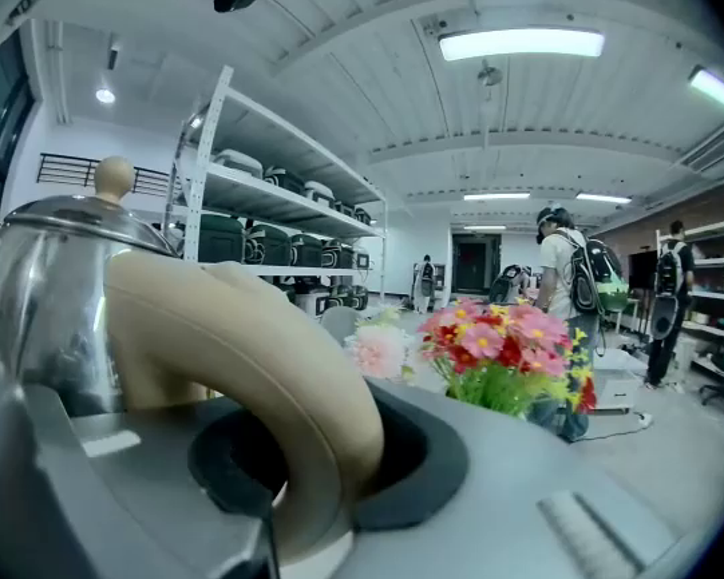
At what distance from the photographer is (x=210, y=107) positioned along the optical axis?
1.708ft

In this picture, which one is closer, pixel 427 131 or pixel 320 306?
pixel 320 306

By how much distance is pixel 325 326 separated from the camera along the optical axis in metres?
1.114

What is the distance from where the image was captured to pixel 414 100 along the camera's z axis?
5.540 ft

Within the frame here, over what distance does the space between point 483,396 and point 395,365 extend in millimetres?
87

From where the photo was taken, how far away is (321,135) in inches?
82.71

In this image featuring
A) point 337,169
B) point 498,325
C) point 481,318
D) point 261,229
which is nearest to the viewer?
point 498,325

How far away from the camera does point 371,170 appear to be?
3014 mm

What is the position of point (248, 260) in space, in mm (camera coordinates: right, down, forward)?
(-636, -164, 1018)

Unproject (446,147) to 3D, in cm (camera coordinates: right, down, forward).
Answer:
(118.4, -186.9, 230.9)

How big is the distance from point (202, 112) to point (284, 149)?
57.2cm

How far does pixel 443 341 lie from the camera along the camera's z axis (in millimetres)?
191

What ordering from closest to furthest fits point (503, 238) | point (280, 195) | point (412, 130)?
point (280, 195) → point (412, 130) → point (503, 238)

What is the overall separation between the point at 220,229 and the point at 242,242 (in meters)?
0.138

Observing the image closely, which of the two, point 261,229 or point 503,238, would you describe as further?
point 503,238

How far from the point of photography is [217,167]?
2.034ft

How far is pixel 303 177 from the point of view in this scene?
158.6cm

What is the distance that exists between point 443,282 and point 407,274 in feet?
3.134

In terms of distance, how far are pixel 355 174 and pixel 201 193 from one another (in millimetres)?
1315

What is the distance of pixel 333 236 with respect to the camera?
2299mm

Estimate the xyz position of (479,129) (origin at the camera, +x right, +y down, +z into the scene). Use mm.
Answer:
(1572, -1996, 2007)

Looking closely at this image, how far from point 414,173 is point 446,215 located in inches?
68.67

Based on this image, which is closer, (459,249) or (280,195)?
(280,195)
